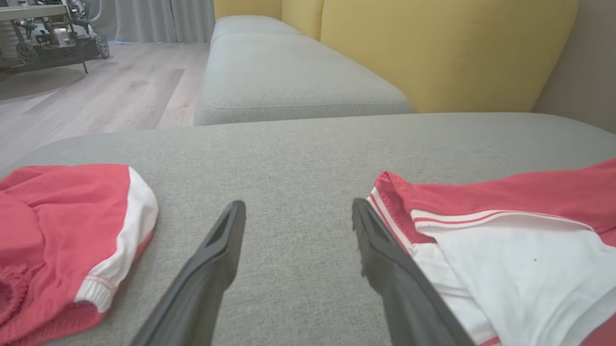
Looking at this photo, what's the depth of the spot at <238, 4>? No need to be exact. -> Depth: 226 centimetres.
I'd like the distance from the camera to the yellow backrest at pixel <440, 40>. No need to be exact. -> Roughly 63 centimetres from the viewpoint.
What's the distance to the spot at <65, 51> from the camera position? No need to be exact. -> I'd say 190 centimetres.
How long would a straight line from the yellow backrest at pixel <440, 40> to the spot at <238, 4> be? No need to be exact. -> The distance is about 219 centimetres.
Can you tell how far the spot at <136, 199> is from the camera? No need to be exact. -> It's roughly 22 centimetres from the lens.
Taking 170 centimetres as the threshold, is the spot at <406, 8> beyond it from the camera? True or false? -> false
